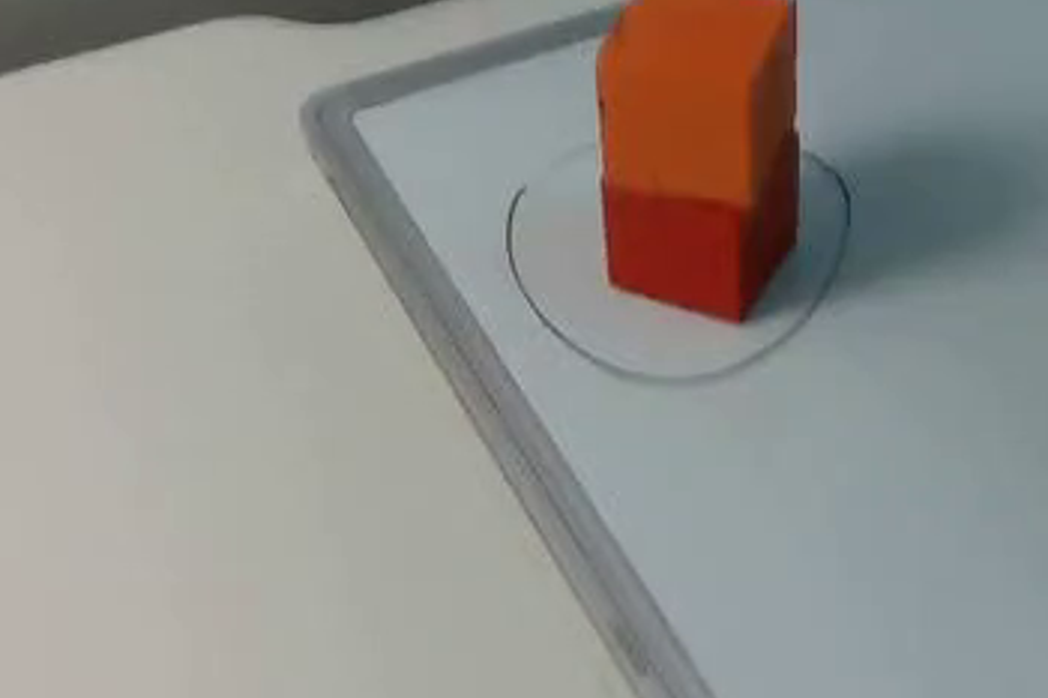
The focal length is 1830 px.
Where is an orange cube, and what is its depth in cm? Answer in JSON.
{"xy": [699, 55], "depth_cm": 54.7}
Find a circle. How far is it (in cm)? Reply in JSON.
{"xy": [639, 340], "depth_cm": 60.4}
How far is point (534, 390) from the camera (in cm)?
59.0
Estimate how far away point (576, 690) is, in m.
0.512
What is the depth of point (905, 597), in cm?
52.6
